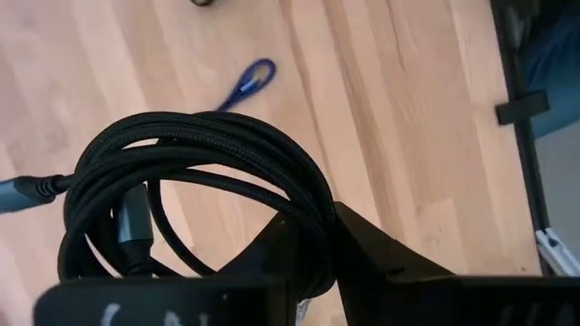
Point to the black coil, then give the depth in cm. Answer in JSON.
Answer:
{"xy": [304, 213], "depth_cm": 8.7}

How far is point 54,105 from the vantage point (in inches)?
14.07

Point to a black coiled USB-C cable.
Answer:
(196, 172)

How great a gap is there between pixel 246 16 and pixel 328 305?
370mm

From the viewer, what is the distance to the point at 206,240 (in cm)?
37.1

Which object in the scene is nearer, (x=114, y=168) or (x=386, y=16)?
(x=114, y=168)

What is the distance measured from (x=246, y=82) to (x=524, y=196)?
36.5cm

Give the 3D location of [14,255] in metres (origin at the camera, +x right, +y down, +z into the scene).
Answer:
(-0.362, 0.117, 0.379)

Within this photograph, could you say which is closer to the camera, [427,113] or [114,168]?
[114,168]

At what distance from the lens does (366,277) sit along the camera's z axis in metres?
0.07

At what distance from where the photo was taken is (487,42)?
1.112 feet

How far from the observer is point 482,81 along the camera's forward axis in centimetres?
34.4

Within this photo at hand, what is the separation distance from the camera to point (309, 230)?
8.7 centimetres

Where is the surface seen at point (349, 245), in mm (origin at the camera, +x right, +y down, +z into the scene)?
(16, 22, 81)

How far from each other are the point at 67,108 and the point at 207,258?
10.01 inches

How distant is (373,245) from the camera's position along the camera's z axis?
7.0 cm

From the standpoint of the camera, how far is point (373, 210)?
36.3cm
